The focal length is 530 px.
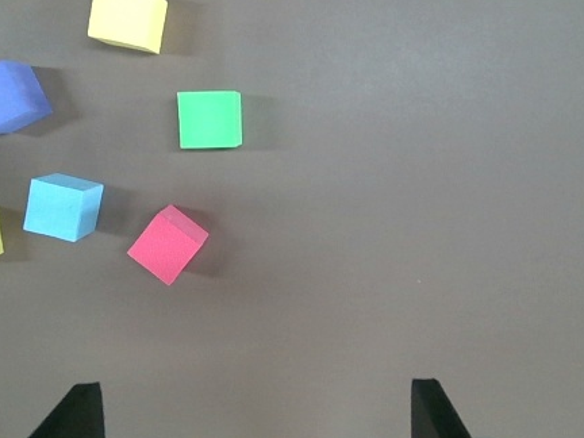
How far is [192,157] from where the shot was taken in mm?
623

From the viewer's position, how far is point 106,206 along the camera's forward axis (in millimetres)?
637

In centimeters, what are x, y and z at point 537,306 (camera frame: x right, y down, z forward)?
(30.4, 10.8, 65.0)

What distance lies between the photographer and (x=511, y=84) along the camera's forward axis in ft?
1.97

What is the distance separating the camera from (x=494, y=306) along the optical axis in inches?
25.63

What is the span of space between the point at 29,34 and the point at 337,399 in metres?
0.58

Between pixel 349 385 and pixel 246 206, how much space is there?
0.27 meters

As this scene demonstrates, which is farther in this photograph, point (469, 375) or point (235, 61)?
point (469, 375)

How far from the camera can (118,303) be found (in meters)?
0.66

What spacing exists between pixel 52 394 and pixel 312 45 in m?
0.55

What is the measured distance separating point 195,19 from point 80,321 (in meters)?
0.40

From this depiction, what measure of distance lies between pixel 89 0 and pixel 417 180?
1.427 feet

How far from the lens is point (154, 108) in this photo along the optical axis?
0.61 metres

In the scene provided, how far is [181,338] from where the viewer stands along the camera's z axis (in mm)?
667

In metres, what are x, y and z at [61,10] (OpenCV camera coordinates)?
(-0.267, -0.242, 0.594)

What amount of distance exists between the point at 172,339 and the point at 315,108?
33.9 cm

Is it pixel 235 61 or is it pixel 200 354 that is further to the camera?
pixel 200 354

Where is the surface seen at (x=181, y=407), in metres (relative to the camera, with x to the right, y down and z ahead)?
(-0.143, 0.244, 0.685)

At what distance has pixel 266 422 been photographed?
687 mm

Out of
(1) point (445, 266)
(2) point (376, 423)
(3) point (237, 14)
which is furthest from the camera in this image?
(2) point (376, 423)

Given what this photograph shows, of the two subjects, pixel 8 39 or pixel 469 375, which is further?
pixel 469 375

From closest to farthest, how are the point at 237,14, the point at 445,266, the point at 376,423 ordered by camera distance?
the point at 237,14 < the point at 445,266 < the point at 376,423

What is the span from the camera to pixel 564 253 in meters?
0.64
